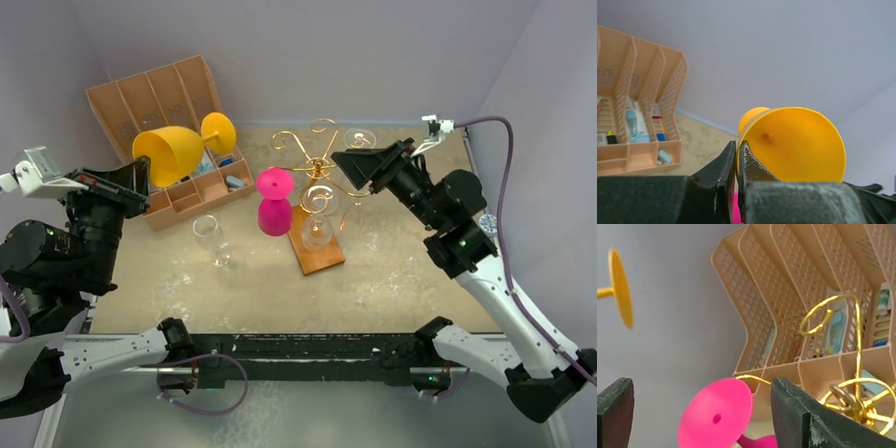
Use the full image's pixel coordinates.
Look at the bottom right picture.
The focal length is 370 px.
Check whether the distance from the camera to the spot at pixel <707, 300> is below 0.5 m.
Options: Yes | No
No
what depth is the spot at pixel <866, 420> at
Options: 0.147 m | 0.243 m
0.243 m
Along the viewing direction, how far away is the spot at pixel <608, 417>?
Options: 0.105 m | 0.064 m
0.105 m
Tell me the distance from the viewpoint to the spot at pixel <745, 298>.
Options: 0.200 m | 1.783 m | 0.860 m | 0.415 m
0.860 m
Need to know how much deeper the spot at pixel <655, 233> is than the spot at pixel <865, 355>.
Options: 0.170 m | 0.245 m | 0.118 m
0.170 m
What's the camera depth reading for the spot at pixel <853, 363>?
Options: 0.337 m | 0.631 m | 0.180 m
0.631 m
